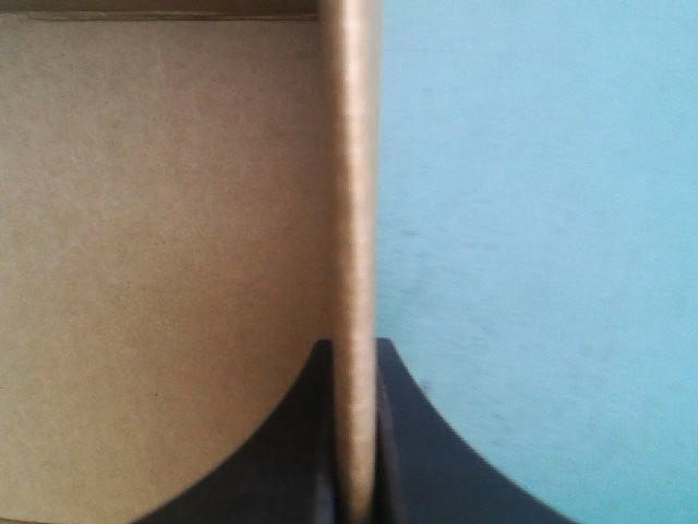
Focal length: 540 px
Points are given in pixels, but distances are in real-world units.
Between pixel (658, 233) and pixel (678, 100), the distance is 67 mm.
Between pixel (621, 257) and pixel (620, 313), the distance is 28 mm.
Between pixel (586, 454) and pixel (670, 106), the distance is 177 mm.
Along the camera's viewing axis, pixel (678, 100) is 273 mm out.
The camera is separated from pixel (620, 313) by 267 mm.
